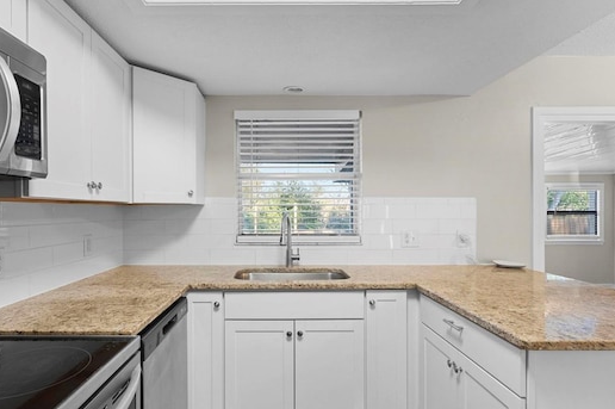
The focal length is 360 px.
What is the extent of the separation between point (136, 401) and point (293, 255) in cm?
154

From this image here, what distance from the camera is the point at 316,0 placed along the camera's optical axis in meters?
1.52

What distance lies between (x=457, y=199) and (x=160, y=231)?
2.21 meters

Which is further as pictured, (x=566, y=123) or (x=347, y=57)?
(x=566, y=123)

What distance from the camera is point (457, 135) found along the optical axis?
2.82 meters

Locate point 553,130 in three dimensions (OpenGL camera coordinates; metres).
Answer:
(1.84, 0.55, -2.90)

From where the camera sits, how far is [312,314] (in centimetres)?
200

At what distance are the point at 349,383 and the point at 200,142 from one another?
1.80m

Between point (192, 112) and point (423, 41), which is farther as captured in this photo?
point (192, 112)

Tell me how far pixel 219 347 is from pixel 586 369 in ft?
5.19

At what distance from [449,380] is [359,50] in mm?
1667

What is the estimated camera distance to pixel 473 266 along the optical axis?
2704 millimetres

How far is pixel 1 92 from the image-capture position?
890mm

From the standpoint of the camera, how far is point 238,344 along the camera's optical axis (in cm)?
197

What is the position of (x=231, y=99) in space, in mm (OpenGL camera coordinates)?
(-570, 778, -2686)

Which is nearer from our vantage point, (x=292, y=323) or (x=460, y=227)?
(x=292, y=323)

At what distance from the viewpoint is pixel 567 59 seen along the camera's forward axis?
2.85 metres

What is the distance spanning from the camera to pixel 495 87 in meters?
2.84

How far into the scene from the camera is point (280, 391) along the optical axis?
1.97 m

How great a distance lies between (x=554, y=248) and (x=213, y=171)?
2618 millimetres

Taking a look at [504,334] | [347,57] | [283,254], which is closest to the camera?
[504,334]

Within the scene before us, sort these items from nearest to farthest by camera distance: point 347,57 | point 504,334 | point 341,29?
point 504,334
point 341,29
point 347,57

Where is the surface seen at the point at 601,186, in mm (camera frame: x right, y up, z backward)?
(2142, 126, -2845)
